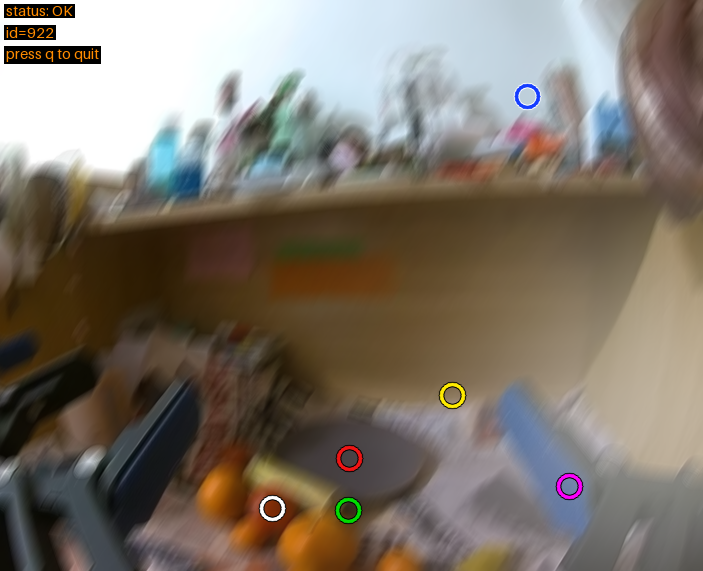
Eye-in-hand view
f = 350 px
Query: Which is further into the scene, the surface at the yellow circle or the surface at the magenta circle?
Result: surface at the yellow circle
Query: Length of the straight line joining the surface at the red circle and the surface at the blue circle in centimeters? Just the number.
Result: 59.6
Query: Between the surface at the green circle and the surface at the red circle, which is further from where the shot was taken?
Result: surface at the red circle
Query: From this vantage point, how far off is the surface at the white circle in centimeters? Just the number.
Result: 26.4
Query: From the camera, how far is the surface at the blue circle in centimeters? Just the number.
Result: 44.8
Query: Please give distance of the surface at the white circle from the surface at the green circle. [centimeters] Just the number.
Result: 10.4
